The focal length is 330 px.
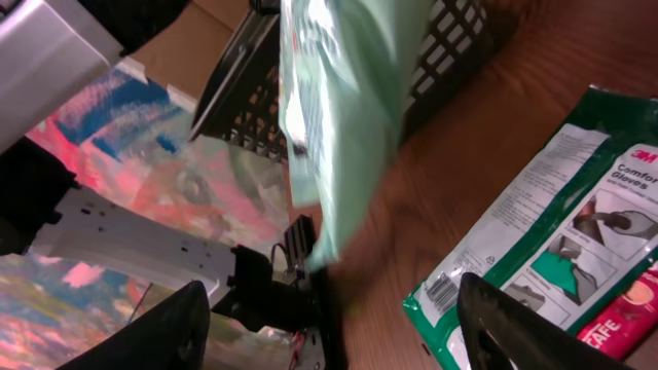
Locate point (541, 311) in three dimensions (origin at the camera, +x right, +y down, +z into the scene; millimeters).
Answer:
(172, 103, 264)

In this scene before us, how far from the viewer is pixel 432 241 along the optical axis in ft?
1.322

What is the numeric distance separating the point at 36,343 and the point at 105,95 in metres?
1.170

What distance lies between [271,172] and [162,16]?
0.844 m

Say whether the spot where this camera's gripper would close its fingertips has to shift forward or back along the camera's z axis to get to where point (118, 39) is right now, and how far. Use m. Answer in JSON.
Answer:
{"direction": "forward", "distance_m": 0.115}

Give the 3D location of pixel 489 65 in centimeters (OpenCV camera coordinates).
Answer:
(22.7, -16.4, 45.9)

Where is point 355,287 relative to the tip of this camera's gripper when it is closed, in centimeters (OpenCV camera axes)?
(4.2, 11.2, 37.8)

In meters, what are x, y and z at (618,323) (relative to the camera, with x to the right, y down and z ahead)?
(0.207, 0.099, 0.234)

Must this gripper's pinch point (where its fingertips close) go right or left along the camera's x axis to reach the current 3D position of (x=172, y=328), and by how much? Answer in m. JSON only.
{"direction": "left", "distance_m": 0.034}

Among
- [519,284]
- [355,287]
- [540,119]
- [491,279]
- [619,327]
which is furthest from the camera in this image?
[355,287]

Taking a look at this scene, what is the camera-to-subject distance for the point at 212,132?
0.449 m

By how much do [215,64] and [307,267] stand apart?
22.54 inches

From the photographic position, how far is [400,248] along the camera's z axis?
438 millimetres

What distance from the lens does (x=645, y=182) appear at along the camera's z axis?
0.820 ft

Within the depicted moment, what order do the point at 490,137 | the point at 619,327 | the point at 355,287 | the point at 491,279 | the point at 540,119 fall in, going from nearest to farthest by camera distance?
the point at 619,327 → the point at 491,279 → the point at 540,119 → the point at 490,137 → the point at 355,287

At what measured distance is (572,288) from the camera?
0.255 meters

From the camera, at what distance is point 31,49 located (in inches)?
7.98

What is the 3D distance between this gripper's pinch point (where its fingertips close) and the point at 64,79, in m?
0.240

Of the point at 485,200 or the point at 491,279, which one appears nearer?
the point at 491,279

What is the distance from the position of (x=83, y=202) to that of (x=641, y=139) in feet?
1.672

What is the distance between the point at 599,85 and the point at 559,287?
20.9cm

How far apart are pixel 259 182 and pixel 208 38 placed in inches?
17.31

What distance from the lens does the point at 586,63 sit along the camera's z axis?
1.148ft

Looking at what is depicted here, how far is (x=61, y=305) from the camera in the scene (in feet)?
4.071

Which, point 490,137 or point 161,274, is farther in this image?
point 490,137

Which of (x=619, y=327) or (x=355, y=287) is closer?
(x=619, y=327)

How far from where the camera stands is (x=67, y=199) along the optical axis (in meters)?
0.325
